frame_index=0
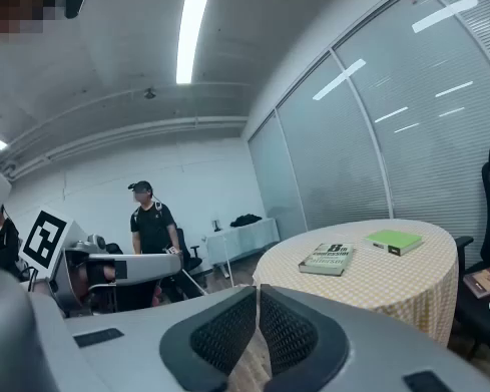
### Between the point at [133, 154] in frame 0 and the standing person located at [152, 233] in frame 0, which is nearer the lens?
The standing person located at [152, 233] in frame 0.

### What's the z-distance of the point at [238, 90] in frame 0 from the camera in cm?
274 centimetres.

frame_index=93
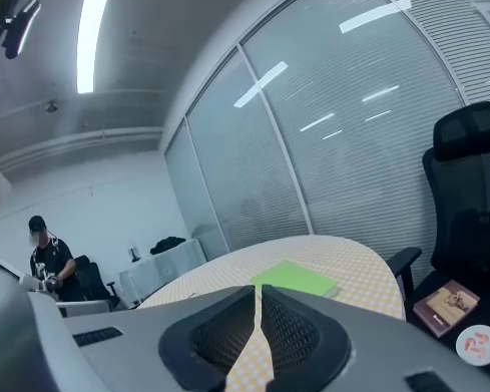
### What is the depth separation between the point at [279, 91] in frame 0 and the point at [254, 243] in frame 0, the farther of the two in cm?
56 centimetres.

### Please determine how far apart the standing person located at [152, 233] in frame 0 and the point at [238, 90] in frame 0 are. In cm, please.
290 centimetres.

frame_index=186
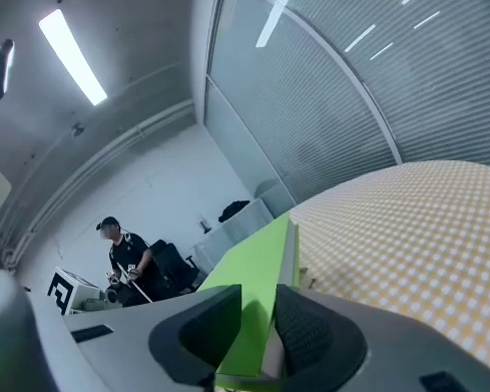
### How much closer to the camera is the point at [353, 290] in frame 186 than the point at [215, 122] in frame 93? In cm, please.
129 centimetres.

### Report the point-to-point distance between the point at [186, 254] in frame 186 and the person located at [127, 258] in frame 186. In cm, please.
119 centimetres.

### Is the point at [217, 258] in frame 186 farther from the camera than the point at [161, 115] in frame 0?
No.

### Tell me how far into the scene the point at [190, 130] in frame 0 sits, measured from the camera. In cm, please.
296 centimetres.

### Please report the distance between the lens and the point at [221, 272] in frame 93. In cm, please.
69 centimetres.

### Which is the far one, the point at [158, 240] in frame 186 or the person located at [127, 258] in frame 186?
The point at [158, 240] in frame 186.

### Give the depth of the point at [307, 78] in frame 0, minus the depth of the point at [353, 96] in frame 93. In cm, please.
80 centimetres.

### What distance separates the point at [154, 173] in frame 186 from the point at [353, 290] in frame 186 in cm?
297 centimetres.

